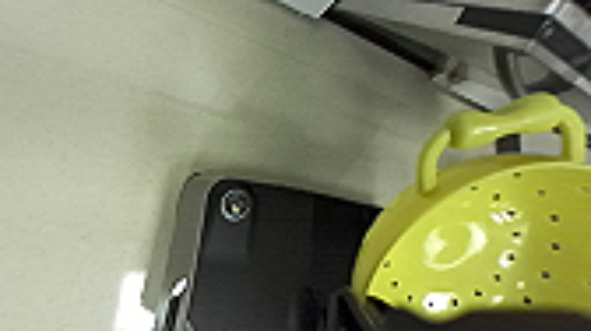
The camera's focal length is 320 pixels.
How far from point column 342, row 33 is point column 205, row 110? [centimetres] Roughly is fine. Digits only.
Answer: 62
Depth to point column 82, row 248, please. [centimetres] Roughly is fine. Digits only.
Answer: 72
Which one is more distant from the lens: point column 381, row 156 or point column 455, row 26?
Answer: point column 381, row 156
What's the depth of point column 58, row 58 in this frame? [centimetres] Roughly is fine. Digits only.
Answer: 76
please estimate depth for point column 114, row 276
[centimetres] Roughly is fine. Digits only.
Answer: 73
